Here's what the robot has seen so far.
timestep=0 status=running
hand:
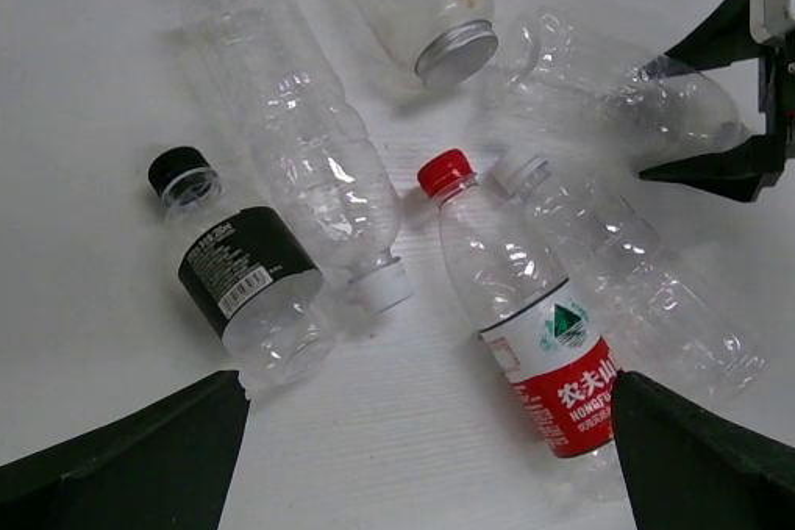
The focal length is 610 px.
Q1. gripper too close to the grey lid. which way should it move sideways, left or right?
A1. Left.

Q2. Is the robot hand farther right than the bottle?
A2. Yes.

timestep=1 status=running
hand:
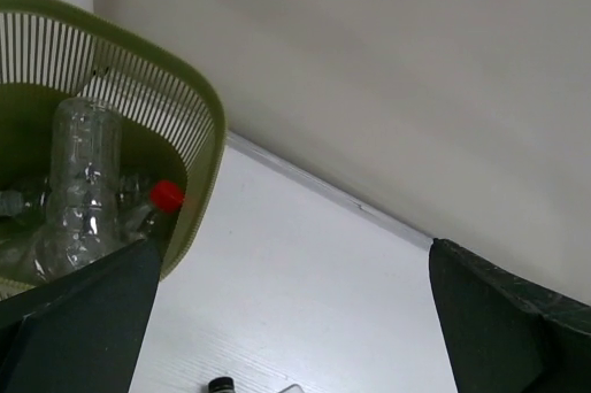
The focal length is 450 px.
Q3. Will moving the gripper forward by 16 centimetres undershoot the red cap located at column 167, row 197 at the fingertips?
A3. Yes.

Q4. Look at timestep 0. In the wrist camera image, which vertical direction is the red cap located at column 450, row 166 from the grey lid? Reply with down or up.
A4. Down.

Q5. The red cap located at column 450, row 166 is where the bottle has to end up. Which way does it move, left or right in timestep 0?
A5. Right.

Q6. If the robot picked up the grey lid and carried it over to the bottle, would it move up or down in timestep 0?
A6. Down.

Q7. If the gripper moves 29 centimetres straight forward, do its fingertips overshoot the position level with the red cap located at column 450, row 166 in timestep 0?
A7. Yes.

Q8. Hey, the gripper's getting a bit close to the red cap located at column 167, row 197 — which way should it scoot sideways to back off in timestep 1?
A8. Right.

